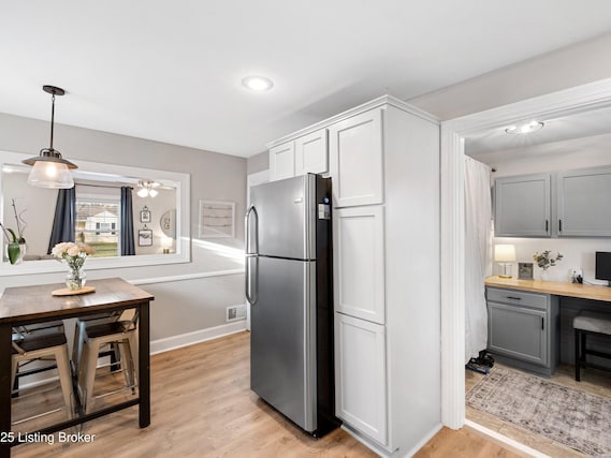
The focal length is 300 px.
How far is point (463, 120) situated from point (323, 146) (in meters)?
0.96

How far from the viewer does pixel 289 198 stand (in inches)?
83.6

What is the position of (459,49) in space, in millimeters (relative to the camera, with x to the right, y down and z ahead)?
(871, -1015, 1671)

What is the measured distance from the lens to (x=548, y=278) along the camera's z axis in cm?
326

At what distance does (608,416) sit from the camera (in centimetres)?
218

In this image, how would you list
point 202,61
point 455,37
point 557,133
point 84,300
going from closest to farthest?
point 455,37 < point 202,61 < point 84,300 < point 557,133

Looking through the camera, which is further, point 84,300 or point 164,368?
point 164,368

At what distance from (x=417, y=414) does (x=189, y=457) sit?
57.4 inches

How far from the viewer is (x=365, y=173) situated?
6.12 ft

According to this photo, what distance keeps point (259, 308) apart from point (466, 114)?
6.83 ft

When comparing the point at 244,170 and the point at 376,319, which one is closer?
the point at 376,319

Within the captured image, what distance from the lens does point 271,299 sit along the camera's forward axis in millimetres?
2296

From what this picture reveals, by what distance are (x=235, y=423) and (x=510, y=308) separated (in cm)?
283

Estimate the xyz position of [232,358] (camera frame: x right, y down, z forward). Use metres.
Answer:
(-0.80, 1.43, 3.38)

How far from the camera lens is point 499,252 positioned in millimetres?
3403

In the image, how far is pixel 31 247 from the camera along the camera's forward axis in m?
3.44

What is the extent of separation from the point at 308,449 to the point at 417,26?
8.29ft

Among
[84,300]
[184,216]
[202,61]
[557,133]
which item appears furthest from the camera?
[184,216]

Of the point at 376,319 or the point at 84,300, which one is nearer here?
the point at 376,319

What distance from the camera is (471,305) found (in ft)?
9.38

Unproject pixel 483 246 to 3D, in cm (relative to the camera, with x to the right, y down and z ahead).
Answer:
(190, 18, 312)

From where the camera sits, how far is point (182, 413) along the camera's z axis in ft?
7.78

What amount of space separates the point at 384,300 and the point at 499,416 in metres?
1.50
